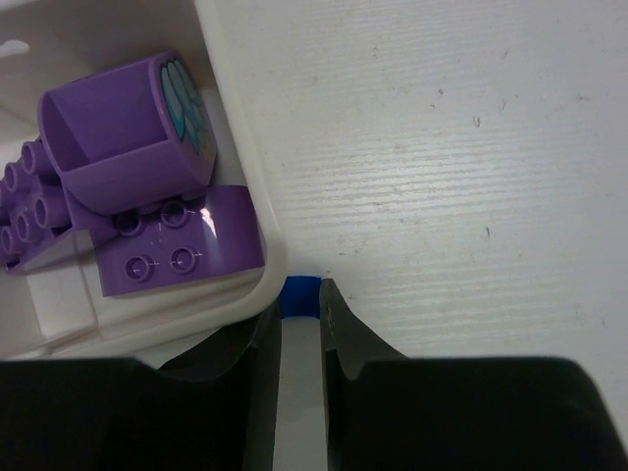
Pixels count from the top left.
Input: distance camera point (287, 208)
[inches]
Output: 6.0
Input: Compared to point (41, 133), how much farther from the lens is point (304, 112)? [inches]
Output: 2.4
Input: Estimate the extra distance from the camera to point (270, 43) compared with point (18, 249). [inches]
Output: 1.3
